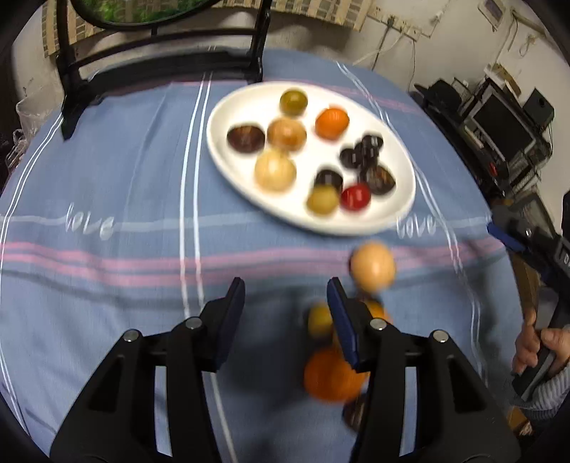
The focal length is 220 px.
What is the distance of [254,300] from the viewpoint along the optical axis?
0.17m

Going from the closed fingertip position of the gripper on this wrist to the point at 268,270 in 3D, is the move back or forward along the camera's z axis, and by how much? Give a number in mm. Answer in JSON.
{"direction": "forward", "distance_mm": 48}

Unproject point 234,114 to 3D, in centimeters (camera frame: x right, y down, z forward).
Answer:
(-6.1, -13.7, 23.9)

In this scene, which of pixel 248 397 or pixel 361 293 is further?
pixel 361 293

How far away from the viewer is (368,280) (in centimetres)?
17.5

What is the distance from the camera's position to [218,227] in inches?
7.36

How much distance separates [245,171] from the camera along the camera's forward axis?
0.705 ft

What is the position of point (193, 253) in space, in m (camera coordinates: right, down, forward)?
(-0.076, 0.023, 0.171)

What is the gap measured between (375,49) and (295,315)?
120.7 centimetres

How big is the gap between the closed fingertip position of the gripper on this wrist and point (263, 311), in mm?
48

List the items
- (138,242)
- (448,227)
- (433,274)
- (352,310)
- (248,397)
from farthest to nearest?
(448,227) → (433,274) → (138,242) → (248,397) → (352,310)

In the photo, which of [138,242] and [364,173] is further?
[364,173]

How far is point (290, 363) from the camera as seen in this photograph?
0.480 feet

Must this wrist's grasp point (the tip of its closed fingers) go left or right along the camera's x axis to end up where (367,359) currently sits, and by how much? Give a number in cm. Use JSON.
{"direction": "right", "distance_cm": 2.9}

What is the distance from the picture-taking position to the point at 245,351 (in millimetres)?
145

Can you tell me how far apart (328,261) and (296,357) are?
0.292 ft

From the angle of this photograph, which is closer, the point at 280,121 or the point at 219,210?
the point at 219,210

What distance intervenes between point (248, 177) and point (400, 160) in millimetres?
203

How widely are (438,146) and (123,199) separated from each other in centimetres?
51.6

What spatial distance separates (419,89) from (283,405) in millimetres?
1349

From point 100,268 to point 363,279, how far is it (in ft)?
0.76

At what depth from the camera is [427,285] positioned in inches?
7.77

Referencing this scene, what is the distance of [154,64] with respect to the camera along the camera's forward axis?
236 millimetres

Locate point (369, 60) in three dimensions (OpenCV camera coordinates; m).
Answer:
(0.422, -0.826, 0.801)

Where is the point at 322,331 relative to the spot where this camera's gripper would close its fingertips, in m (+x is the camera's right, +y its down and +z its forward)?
(0.029, 0.044, 0.018)

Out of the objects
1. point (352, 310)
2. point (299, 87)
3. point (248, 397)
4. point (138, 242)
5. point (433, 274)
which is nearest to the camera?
point (352, 310)

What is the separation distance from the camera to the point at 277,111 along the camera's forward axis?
274 mm
